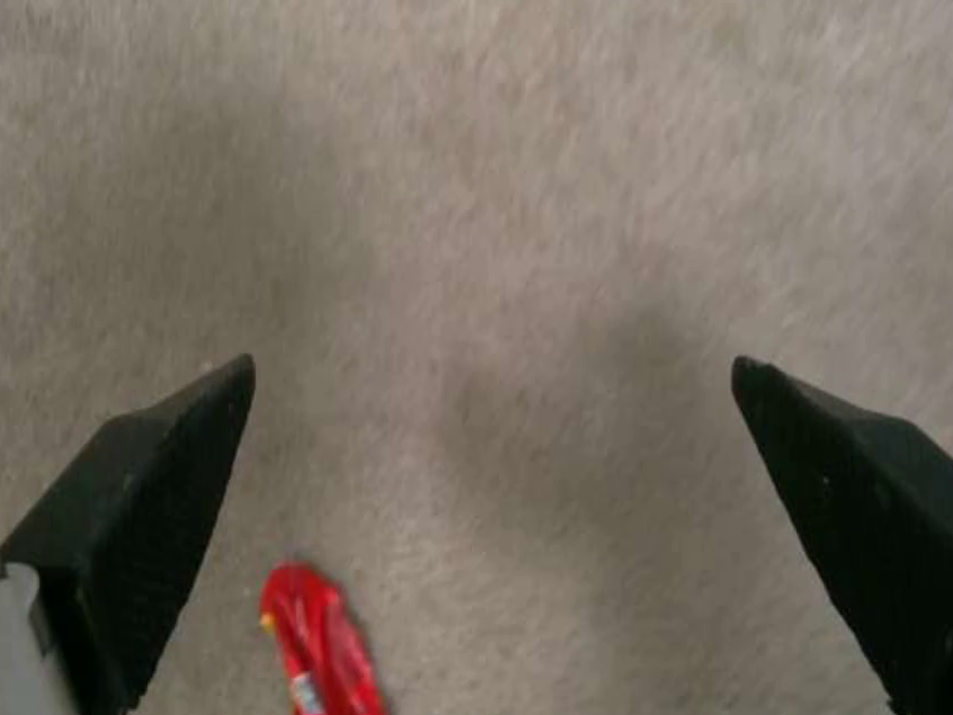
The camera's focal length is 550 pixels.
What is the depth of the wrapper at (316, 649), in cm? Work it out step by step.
True size ≈ 3.1 cm
Opposite edges: (283, 661), (361, 635)
Size in the image = √((361 − 283)² + (661 − 635)²) = 82 px
Depth = focal length × true size ÷ size in the image = 550 × 3.1 ÷ 82 = 20.8 cm
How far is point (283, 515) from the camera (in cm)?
23.4
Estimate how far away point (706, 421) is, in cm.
24.8
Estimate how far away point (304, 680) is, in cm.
21.2
